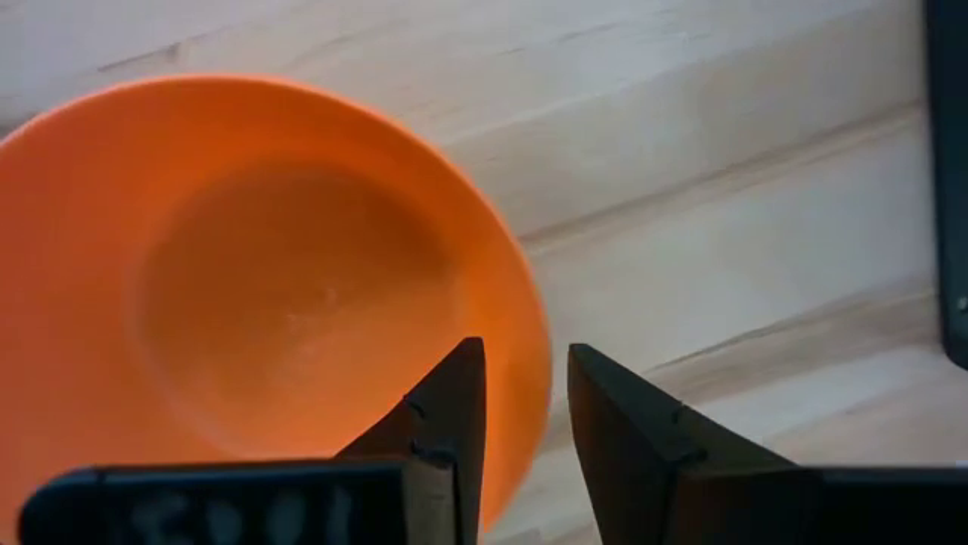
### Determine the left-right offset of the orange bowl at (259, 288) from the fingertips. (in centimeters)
left by 7.4

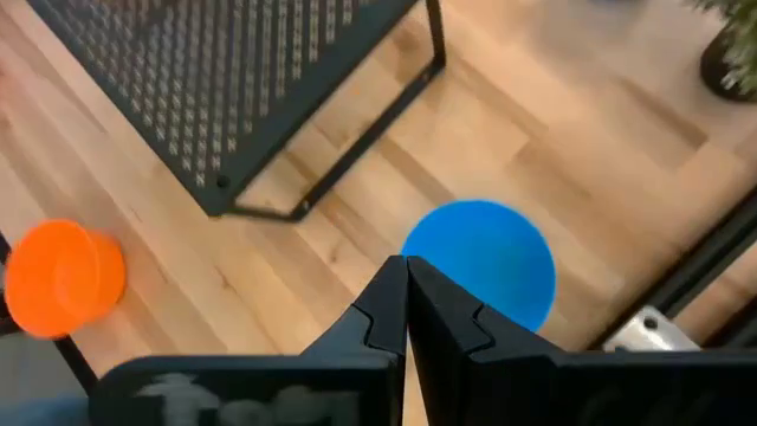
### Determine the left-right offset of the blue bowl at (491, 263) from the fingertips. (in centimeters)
right by 8.9

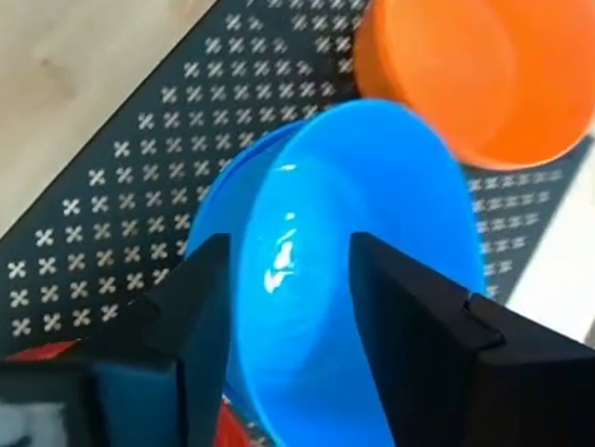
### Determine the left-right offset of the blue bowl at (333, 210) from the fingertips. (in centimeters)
right by 2.2

